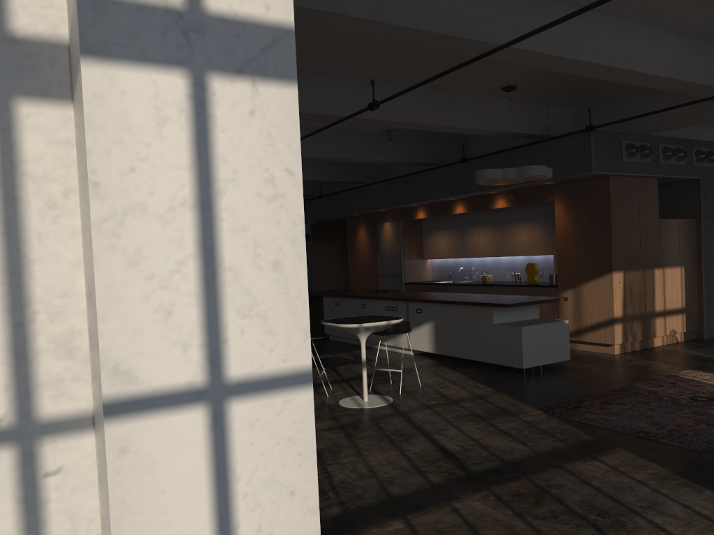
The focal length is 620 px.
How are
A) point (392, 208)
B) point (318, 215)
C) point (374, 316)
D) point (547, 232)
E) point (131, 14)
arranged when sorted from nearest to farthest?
point (131, 14), point (374, 316), point (547, 232), point (392, 208), point (318, 215)

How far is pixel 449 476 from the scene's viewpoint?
4.58 m

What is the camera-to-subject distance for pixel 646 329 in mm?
9701

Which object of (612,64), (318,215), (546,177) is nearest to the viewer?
(612,64)

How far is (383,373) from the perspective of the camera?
343 inches

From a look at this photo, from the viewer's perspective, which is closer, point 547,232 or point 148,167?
point 148,167

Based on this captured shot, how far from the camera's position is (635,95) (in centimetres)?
938

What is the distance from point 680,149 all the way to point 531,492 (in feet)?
25.1

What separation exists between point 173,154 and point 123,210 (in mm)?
138

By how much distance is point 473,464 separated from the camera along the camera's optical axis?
4.80 m

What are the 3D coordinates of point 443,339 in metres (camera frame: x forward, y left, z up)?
(9.42, -0.91, -0.90)

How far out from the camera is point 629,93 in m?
9.46

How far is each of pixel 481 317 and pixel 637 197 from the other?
3264 mm

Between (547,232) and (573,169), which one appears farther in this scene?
(547,232)

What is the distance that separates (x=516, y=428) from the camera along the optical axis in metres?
5.72

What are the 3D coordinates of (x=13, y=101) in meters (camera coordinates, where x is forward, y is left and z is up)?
(1.11, 0.67, 0.32)

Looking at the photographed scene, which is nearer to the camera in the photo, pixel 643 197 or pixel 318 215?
pixel 643 197

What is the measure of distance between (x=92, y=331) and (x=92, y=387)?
0.12 meters

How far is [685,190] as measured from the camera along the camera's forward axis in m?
10.6

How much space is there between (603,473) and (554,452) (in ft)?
1.82

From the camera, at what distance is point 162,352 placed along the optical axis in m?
1.13

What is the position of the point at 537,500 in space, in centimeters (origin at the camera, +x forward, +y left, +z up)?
(406, -101, -145)

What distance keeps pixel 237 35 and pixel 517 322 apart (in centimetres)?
772
